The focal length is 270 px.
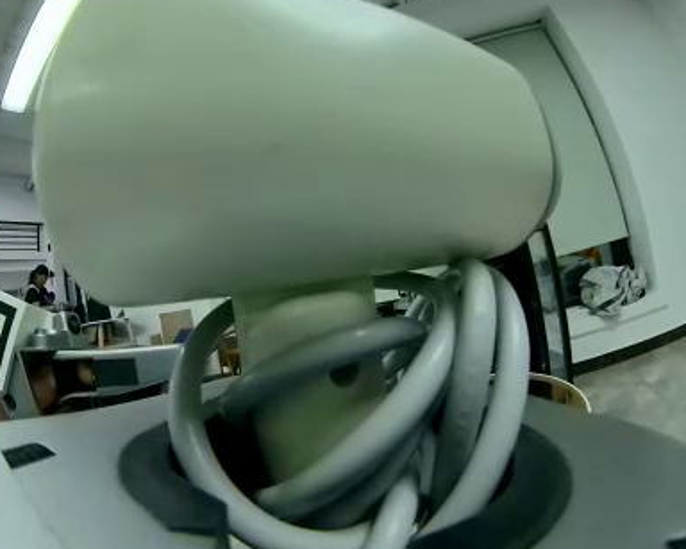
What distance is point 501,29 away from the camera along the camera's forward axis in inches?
59.08

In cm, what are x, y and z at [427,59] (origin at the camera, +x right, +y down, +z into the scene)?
(2.3, -5.7, 5.7)

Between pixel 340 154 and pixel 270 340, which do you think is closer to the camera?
pixel 340 154

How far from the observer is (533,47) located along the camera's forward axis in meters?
1.45

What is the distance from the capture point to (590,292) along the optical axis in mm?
1505

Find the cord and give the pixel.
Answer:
[463,381]

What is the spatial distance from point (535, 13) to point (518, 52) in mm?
403

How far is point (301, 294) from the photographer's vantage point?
7.8 cm

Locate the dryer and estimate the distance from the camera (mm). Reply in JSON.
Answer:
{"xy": [295, 131], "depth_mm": 49}

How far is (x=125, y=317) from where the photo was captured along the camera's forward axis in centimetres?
276.2

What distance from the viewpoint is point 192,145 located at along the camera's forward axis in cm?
4.4

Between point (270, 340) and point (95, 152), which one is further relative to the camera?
point (270, 340)

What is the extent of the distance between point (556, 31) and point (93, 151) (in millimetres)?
2809

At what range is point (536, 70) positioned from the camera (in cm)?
148.0

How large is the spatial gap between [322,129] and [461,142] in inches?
1.52

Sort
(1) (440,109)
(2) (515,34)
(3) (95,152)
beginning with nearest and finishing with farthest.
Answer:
(3) (95,152)
(1) (440,109)
(2) (515,34)

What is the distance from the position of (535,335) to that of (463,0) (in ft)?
7.69

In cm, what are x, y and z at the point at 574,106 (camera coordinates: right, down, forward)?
(176.5, -120.2, 142.4)

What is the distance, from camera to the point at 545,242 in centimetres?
135.7
